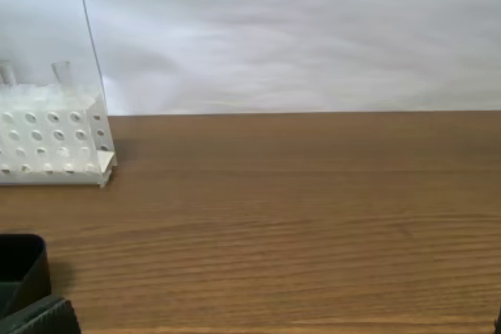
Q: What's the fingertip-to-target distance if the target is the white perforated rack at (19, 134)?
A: 42.3 cm.
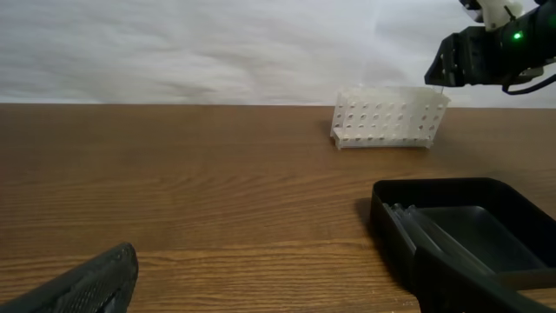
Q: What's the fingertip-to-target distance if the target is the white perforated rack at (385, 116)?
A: 41.8 cm.
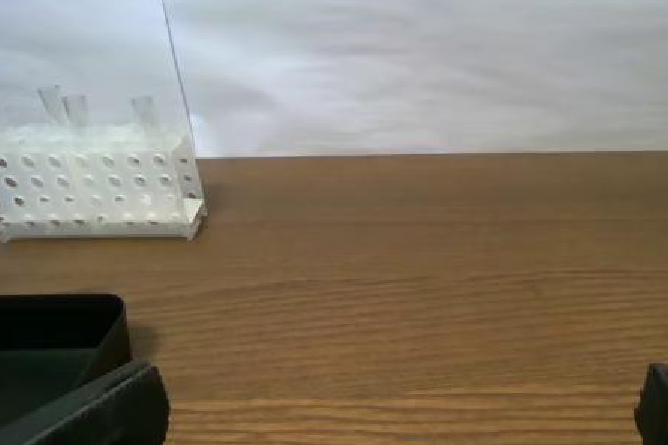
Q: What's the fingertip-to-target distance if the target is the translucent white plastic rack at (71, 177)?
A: 43.5 cm.
